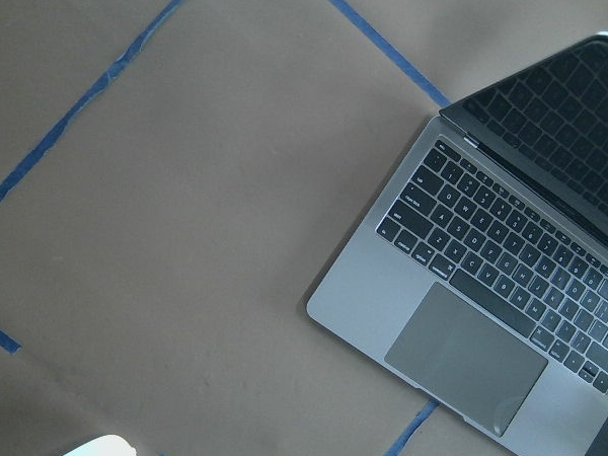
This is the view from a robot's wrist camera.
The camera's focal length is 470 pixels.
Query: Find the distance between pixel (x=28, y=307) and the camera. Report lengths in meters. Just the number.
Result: 0.380
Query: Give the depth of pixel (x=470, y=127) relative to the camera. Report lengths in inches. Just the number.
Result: 16.0
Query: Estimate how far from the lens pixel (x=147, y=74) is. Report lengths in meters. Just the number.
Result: 0.392
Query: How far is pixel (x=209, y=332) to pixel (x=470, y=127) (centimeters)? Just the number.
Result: 28.4
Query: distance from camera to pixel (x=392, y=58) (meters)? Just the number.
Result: 0.420
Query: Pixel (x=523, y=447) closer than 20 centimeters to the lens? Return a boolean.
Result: false
